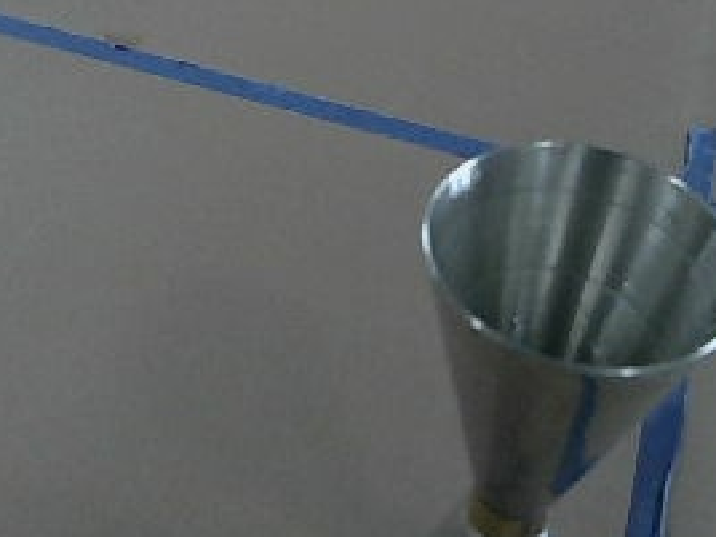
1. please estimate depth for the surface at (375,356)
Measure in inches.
12.5 inches
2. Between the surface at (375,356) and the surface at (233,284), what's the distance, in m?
0.043 metres
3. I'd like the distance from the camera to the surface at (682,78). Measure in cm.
41.7 centimetres
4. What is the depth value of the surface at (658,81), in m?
0.416 metres
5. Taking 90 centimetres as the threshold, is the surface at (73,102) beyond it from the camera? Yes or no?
No
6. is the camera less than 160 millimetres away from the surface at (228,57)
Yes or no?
No
